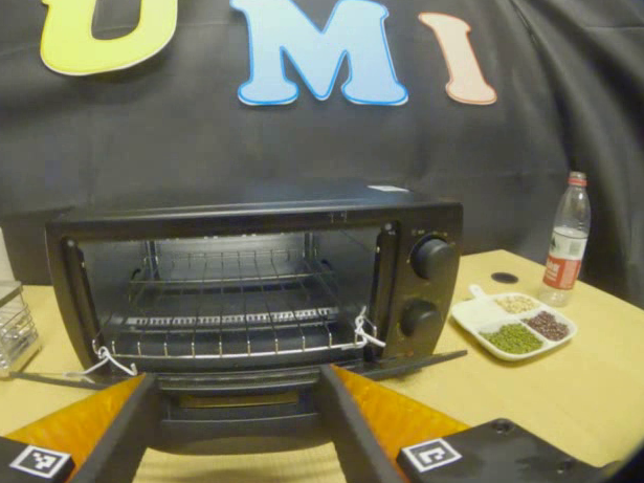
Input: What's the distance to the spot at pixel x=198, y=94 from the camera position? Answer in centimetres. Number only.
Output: 53.6
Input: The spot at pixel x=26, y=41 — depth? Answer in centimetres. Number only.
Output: 36.1
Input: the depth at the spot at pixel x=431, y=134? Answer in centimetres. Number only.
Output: 70.4
